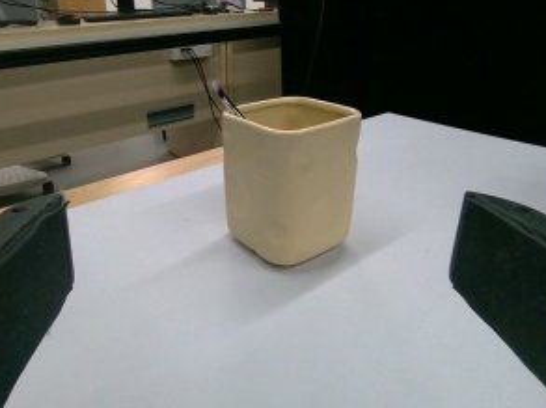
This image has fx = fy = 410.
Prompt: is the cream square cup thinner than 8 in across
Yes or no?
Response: yes

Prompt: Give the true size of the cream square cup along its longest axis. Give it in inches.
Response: 5.4 in

